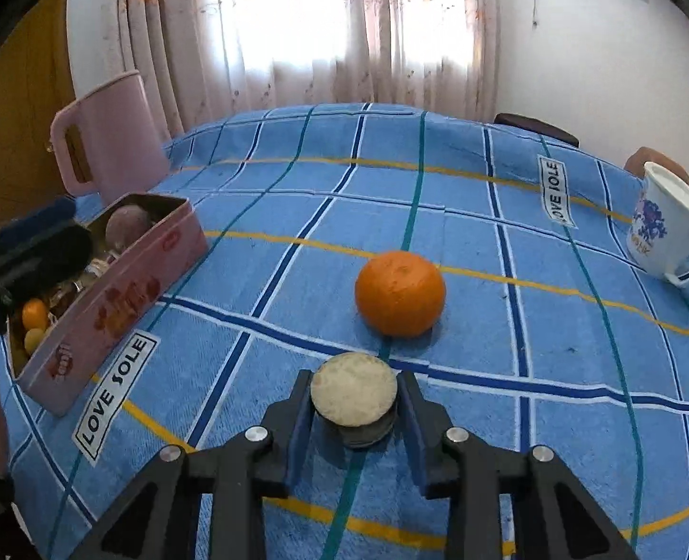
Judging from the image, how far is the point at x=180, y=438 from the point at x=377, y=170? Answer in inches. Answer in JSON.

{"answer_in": 12.0}

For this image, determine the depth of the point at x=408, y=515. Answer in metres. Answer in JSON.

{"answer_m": 0.085}

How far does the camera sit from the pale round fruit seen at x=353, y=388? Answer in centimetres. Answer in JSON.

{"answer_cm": 10.2}

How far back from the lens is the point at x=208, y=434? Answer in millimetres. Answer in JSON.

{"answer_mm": 116}

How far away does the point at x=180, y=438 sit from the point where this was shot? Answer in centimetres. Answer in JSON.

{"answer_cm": 11.3}

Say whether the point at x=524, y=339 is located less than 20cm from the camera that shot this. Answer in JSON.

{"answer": true}

